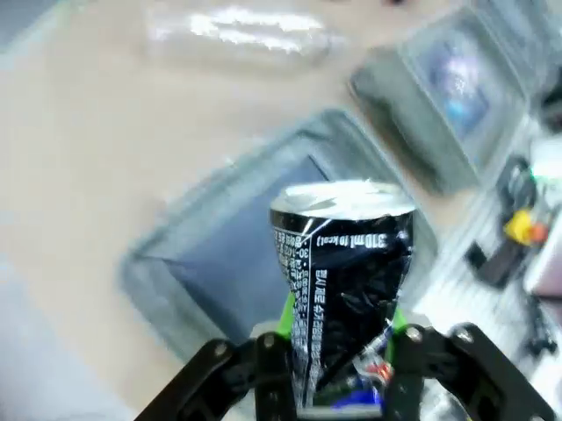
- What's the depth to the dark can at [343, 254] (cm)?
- 9.2cm
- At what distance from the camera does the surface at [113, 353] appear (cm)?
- 30.4cm
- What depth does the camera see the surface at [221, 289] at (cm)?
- 33.6cm
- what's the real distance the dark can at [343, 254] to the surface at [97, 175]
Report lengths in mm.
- 327mm
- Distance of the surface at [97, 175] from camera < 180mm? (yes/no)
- no
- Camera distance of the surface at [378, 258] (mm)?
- 92mm
